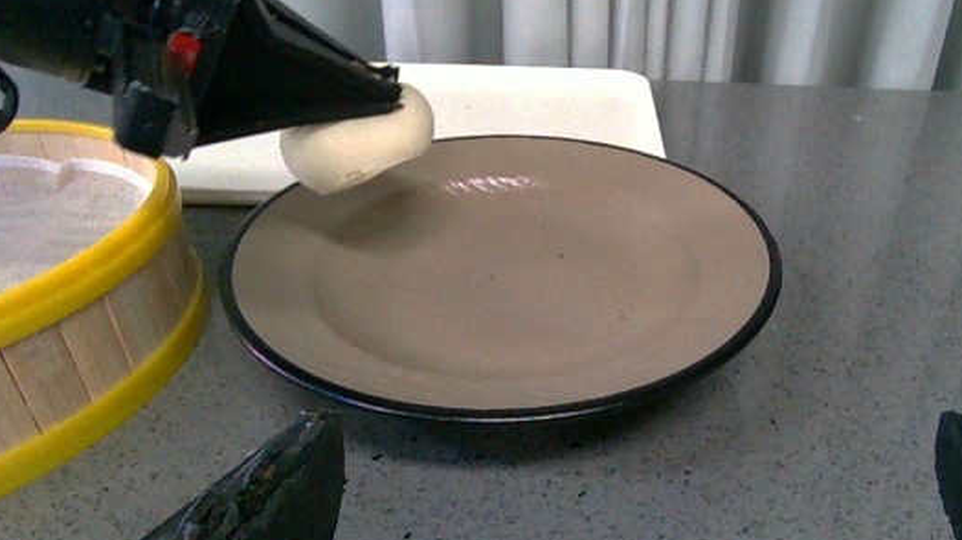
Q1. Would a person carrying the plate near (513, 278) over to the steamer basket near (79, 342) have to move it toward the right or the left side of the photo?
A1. Left.

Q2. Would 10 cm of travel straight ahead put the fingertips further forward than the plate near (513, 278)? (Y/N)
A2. N.

